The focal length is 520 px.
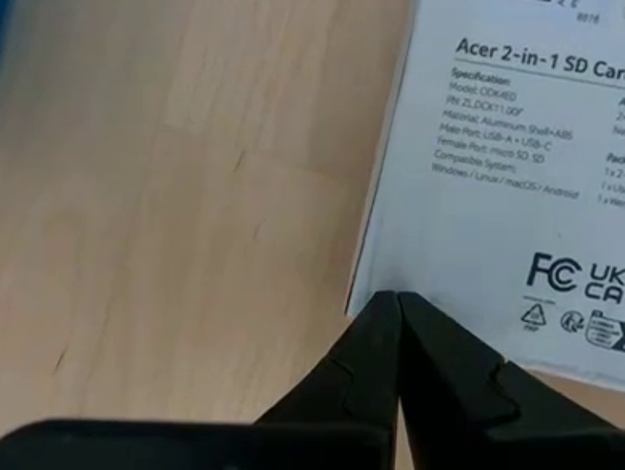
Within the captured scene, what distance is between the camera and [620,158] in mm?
93

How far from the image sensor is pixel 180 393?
124 mm

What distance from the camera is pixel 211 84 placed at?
116 millimetres

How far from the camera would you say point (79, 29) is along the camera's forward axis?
0.387 feet

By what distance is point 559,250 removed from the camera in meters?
0.10

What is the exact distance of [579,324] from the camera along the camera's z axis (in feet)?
0.32

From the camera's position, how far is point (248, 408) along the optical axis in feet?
0.40

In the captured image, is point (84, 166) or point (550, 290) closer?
point (550, 290)

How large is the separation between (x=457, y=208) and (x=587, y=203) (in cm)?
2.4

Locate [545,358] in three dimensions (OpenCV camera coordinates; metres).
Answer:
(0.044, 0.023, 0.098)

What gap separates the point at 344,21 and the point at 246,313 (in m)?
0.07

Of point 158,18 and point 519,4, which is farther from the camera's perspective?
point 158,18

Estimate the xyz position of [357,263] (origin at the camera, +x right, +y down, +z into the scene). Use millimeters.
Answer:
(9, 6, 103)

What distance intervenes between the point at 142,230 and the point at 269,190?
1.22 inches

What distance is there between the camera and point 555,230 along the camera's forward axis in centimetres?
9.5

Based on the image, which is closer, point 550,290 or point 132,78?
point 550,290

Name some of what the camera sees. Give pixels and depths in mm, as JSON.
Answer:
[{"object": "white card", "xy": [376, 277], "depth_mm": 101}]

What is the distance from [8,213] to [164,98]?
0.151 feet
